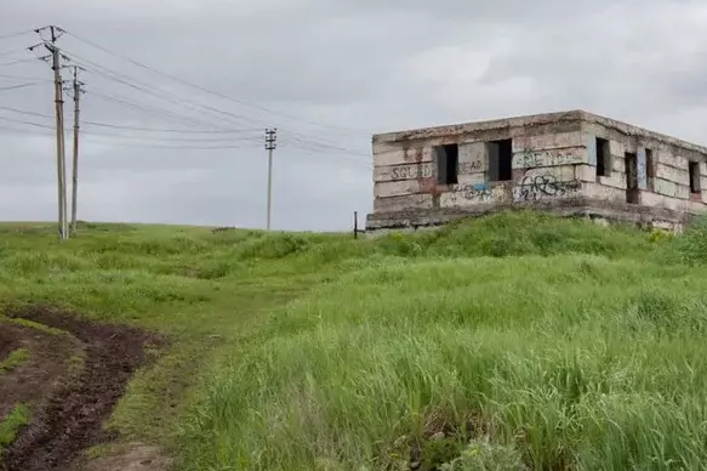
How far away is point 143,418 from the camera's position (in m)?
8.64

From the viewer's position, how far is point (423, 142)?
2773 centimetres

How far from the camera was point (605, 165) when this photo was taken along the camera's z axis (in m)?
25.7

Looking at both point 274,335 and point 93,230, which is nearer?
point 274,335

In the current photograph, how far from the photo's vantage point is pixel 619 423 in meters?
4.16

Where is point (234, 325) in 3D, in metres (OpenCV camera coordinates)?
(-1.92, 1.46, 14.65)

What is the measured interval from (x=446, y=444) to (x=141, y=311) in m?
12.5

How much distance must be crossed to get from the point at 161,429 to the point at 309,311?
3.88m

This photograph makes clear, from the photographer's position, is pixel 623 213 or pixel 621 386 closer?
pixel 621 386

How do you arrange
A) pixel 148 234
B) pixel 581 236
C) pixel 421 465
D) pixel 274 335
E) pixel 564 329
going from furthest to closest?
pixel 148 234 > pixel 581 236 > pixel 274 335 > pixel 564 329 > pixel 421 465

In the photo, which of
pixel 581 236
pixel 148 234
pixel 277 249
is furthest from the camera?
pixel 148 234

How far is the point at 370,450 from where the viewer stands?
4.95 m

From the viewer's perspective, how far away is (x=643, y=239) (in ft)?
76.9

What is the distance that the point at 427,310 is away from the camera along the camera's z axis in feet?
33.4

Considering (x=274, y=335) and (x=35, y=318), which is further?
(x=35, y=318)

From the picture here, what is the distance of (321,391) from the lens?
6.14 m

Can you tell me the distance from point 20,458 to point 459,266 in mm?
10122

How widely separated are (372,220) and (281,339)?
62.3 feet

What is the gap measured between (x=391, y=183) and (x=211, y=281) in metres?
8.20

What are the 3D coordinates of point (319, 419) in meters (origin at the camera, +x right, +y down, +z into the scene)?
(-0.20, 1.11, 5.47)

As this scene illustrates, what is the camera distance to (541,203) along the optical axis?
25.0 meters

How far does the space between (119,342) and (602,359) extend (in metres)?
8.94

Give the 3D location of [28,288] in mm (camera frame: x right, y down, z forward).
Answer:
(-6681, 1059, 18855)
